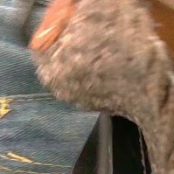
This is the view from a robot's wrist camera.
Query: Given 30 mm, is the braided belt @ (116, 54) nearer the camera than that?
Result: Nope.
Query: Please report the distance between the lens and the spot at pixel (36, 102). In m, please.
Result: 0.152 m.
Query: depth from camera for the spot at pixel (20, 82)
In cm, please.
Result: 15.8 cm.
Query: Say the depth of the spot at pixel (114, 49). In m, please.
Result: 0.066 m.
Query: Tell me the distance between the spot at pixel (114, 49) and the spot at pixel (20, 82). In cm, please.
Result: 9.9 cm.
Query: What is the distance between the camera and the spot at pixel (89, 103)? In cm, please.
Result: 7.6 cm.
